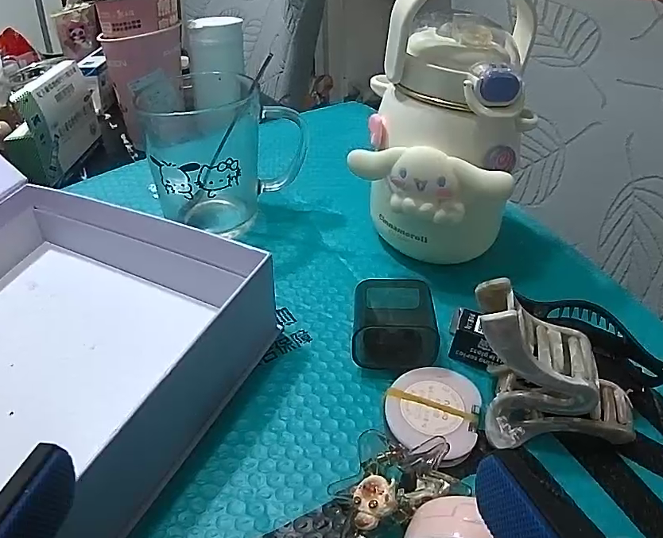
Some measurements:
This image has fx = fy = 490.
Q1. Quick one: depth of the cream character bottle near <447, 157>?
A1. 26.7 centimetres, roughly.

Q2. Quick one: depth of the round pink compact near <431, 412>?
A2. 23.2 centimetres, roughly.

Q3. Quick one: depth of the dark square case near <390, 320>?
A3. 24.7 centimetres, roughly.

Q4. Quick one: depth of the small charm near <385, 489>?
A4. 18.0 centimetres, roughly.

Q5. Quick one: depth of the black hair clip near <613, 331>?
A5. 23.7 centimetres, roughly.

Q6. Quick one: depth of the open white box near <17, 340>?
A6. 26.8 centimetres, roughly.

